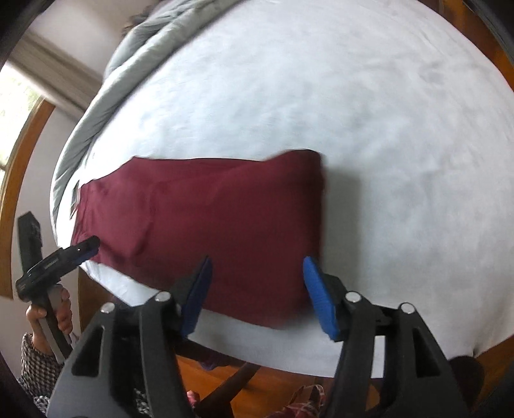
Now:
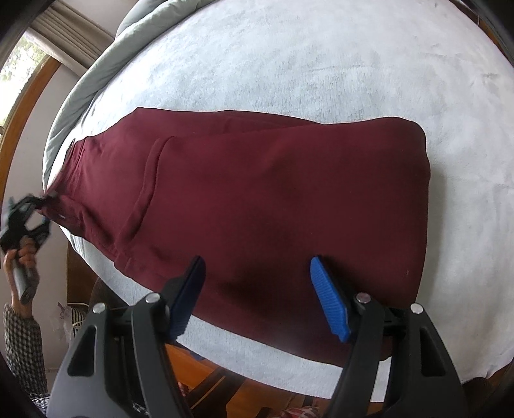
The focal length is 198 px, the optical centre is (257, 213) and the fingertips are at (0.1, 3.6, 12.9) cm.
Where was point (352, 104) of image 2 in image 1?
[282, 138]
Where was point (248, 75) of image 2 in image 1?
[212, 124]
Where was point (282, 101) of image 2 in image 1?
[234, 146]
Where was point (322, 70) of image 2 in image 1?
[263, 112]
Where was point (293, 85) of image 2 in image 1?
[242, 131]
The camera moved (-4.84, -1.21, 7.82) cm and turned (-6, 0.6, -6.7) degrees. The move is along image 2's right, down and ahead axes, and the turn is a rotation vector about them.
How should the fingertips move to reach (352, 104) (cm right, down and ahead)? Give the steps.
Same point in image 1: (282, 138)
Lens distortion: too large to triangulate
Depth ≈ 15.1 cm
Right of the camera ≈ 9.0 cm
Down from the camera ≈ -10.4 cm
Offset = (right, down, depth) − fingertips = (9.0, -10.4, 15.1) − (0.1, 3.6, 12.9) = (8.9, -14.0, 2.2) cm
Between the fingers? no
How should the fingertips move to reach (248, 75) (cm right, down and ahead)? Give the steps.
Same point in image 1: (212, 124)
Lens distortion: too large to triangulate
Depth ≈ 20.9 cm
Right of the camera ≈ -1.2 cm
Down from the camera ≈ -17.8 cm
Offset = (right, down, depth) − fingertips = (-1.2, -17.8, 20.9) − (0.1, 3.6, 12.9) = (-1.3, -21.4, 8.0) cm
Between the fingers? no
